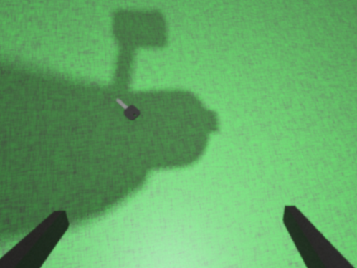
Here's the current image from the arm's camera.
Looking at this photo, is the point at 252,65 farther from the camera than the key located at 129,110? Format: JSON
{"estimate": true}
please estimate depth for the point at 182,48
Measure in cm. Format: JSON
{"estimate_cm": 35.5}
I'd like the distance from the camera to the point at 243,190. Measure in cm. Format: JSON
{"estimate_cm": 28.8}
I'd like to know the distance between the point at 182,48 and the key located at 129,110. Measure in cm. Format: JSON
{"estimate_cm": 14.0}
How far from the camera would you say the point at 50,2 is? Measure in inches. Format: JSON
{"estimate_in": 14.1}
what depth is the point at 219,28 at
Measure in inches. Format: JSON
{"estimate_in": 14.8}
